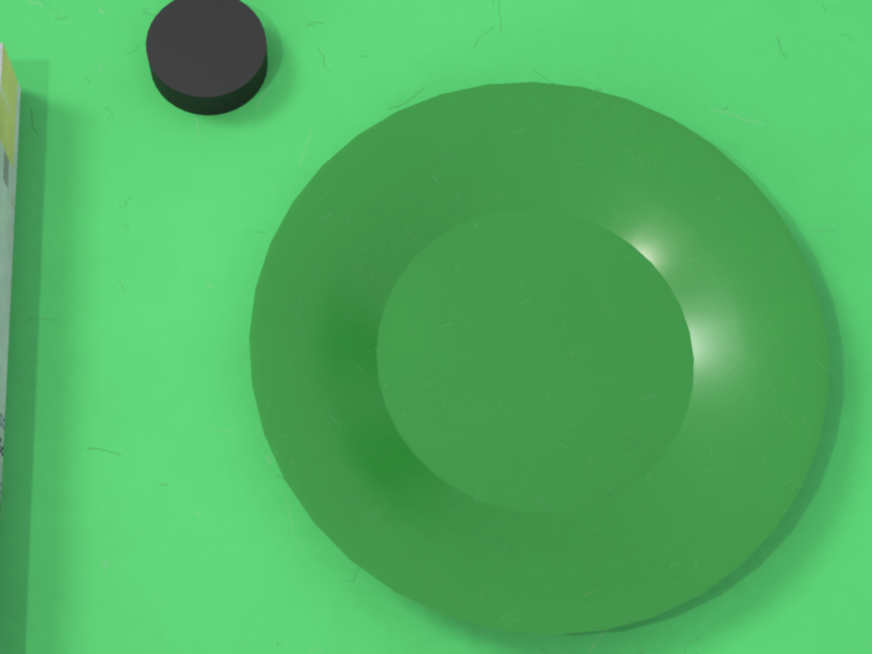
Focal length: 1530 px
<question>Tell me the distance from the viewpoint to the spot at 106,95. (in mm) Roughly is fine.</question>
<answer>480 mm</answer>
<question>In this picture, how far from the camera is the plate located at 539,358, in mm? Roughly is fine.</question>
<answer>456 mm</answer>
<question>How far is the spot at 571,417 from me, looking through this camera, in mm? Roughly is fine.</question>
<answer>451 mm</answer>
